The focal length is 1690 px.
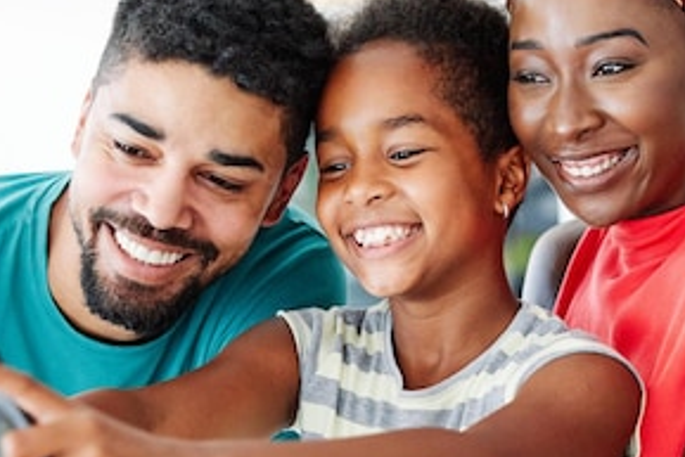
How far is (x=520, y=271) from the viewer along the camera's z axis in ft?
9.55

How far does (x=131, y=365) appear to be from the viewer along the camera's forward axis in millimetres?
1509

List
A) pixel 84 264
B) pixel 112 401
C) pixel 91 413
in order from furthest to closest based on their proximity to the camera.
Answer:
pixel 84 264
pixel 112 401
pixel 91 413

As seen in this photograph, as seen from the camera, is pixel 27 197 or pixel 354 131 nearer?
pixel 354 131

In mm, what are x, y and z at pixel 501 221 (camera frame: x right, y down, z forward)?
(129, -6, 1378)

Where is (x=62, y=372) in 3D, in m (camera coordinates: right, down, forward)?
(-0.25, 0.13, 1.52)

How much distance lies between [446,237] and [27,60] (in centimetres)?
276

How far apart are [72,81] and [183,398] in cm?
270

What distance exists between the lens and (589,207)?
1344mm

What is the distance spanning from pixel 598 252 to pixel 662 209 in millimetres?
135

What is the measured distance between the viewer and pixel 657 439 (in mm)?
1285

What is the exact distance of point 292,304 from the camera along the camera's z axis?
1.50 metres

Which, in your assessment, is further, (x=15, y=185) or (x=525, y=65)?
(x=15, y=185)

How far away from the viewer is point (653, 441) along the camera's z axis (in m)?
1.29

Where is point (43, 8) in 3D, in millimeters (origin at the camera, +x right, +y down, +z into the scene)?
(-685, -505, 3908)

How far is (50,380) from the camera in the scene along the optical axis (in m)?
1.52

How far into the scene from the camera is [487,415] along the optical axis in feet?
3.85

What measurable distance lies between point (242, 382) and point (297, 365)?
53mm

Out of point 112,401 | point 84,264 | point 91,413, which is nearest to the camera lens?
point 91,413

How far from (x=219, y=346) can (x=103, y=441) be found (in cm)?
60

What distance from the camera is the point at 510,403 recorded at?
1.16 m

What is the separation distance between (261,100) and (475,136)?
18 centimetres

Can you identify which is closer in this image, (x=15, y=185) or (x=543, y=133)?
(x=543, y=133)
